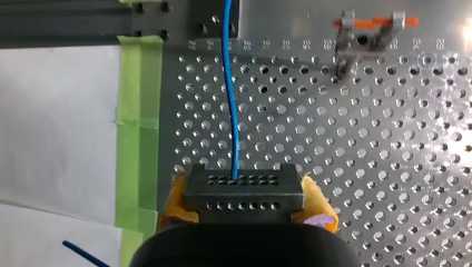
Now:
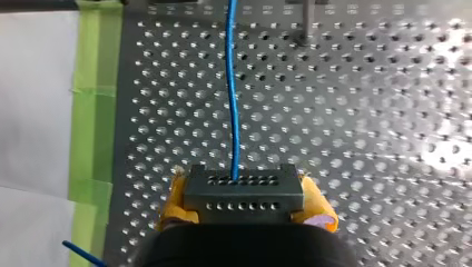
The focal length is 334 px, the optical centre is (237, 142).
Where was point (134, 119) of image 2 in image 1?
[177, 150]
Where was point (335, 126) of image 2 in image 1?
[377, 159]
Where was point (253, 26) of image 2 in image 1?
[293, 60]
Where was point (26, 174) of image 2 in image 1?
[73, 201]
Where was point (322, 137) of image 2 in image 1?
[363, 169]
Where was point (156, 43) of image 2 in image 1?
[197, 78]
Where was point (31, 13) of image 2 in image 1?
[73, 47]
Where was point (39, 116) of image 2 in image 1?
[85, 147]
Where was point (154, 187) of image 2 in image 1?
hidden
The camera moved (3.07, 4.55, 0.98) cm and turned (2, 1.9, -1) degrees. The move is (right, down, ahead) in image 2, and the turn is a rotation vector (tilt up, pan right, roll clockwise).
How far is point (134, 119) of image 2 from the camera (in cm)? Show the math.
Match in image 1: (177, 150)
Lens distortion: small
Without the rotation = (177, 150) rotated by (-2, -1.9, 1) degrees = (165, 161)
Disparity in y = 161 - 119 = 42 px
Pixels from centre = 161 - 142 = 19 px
Depth = (focal length × move down - pixels from centre × move ahead) / disparity = (334 × 4.55 - 19 × 0.98) / 42 = (1519.7 - 18.62) / 42 = 1501.08 / 42 = 35.7 cm
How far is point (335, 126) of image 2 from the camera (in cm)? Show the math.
Match in image 1: (377, 159)
Lens distortion: small
Without the rotation = (377, 159) rotated by (-2, -1.9, 1) degrees = (364, 173)
Disparity in y = 173 - 126 = 47 px
Pixels from centre = 173 - 142 = 31 px
Depth = (focal length × move down - pixels from centre × move ahead) / disparity = (334 × 4.55 - 31 × 0.98) / 47 = (1519.7 - 30.38) / 47 = 1489.32 / 47 = 31.7 cm
